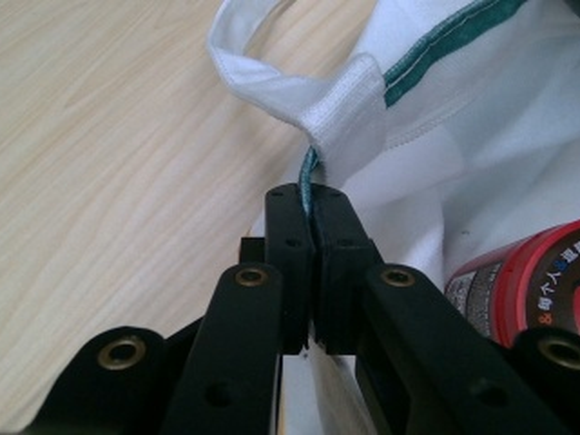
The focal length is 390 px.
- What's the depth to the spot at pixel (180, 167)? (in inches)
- 8.4 in
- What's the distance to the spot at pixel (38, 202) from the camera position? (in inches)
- 8.5 in
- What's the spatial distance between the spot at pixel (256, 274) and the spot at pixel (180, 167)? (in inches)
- 6.0 in
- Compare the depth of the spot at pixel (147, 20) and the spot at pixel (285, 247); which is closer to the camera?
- The spot at pixel (285, 247)
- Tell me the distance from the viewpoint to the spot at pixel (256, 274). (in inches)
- 3.0 in
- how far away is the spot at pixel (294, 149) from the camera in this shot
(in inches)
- 8.4 in
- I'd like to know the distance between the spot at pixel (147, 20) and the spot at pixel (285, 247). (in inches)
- 8.8 in
